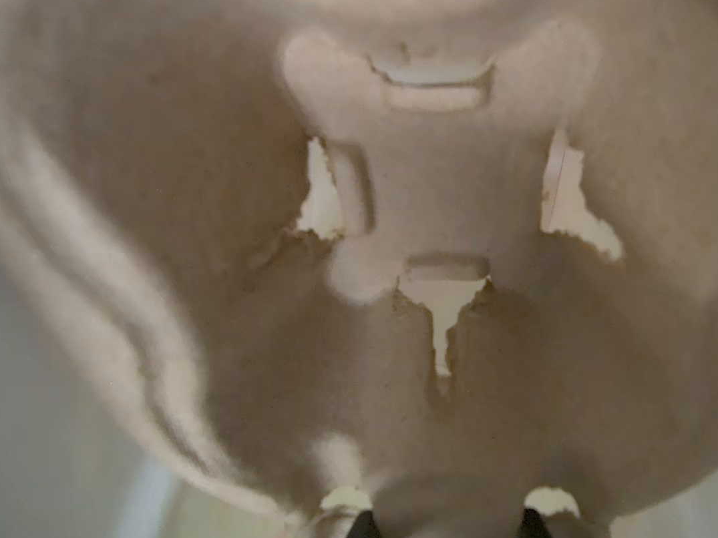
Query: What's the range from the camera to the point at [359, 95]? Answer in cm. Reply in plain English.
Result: About 6.9 cm.
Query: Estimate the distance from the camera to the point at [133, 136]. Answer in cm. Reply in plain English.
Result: About 6.7 cm from the camera.
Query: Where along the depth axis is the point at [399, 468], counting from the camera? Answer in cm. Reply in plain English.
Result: I'd estimate 8.7 cm.
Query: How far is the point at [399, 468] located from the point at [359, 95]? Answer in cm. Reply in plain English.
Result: Approximately 6.4 cm.
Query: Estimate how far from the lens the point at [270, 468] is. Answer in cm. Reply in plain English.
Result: 9.1 cm.
